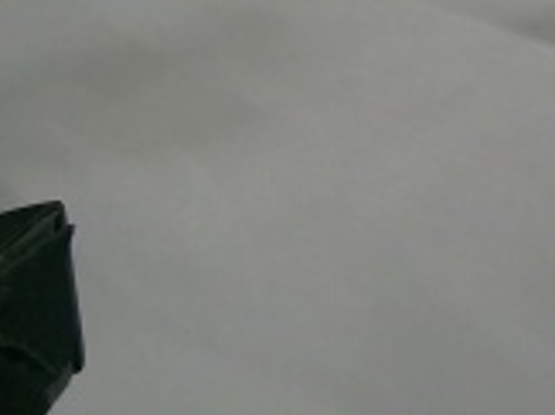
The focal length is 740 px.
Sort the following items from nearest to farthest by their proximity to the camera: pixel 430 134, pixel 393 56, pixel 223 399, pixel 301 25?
1. pixel 223 399
2. pixel 430 134
3. pixel 393 56
4. pixel 301 25

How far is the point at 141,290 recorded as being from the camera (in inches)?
11.21

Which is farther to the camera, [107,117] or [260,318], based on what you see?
[107,117]

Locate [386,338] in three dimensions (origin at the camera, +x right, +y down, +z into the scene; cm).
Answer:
(3.5, 4.2, 23.4)

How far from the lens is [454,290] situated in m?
0.237

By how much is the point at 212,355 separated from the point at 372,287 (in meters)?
0.058

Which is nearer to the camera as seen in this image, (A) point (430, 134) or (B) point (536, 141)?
(B) point (536, 141)

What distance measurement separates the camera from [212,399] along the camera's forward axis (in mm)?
242

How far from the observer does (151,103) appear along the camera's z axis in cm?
36.3

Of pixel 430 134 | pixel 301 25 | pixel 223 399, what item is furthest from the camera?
pixel 301 25

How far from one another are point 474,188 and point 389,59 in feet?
0.297

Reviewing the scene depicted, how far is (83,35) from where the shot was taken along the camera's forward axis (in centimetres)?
42.8

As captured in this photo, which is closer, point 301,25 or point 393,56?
point 393,56

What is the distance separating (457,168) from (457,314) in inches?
2.50

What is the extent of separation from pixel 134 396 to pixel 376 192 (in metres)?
0.111

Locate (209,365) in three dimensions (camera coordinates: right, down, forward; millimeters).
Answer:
(-22, 52, 251)

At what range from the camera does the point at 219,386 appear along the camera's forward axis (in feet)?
0.802

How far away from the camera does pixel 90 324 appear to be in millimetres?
281

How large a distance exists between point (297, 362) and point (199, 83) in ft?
0.556

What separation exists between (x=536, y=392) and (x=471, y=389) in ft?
0.061

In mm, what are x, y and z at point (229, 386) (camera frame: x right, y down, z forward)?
(-14, 58, 243)

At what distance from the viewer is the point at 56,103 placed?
390 millimetres

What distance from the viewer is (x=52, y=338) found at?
0.087 m
